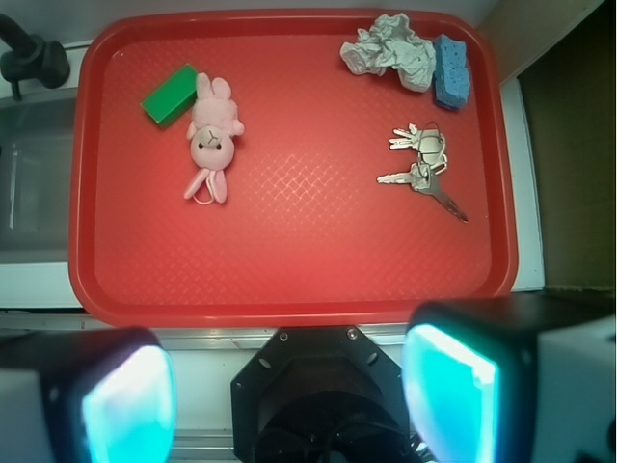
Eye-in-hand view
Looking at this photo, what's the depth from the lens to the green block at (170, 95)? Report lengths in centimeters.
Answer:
30.5
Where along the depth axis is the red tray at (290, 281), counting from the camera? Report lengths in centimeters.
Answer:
29.9
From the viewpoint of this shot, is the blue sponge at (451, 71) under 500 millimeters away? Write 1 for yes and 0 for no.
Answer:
1
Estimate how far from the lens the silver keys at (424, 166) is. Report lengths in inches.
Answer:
12.2
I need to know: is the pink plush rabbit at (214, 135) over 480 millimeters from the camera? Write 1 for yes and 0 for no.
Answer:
0
